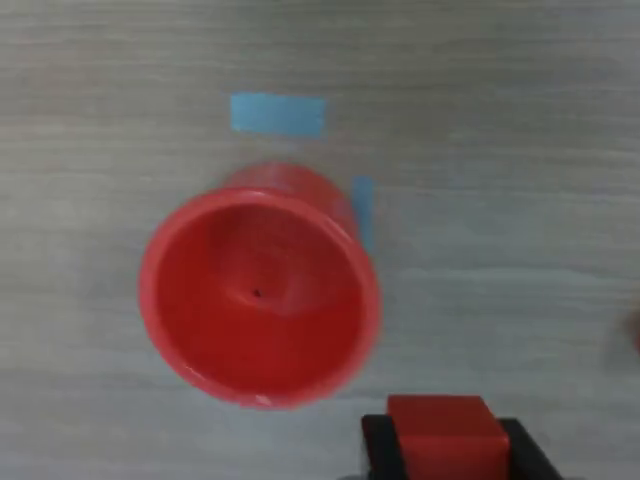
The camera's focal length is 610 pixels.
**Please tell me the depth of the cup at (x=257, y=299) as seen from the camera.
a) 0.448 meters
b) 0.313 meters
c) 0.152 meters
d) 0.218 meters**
b

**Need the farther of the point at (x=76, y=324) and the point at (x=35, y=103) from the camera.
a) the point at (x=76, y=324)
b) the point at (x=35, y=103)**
a

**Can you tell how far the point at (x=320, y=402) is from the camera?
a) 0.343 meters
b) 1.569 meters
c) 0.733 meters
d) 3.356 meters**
a

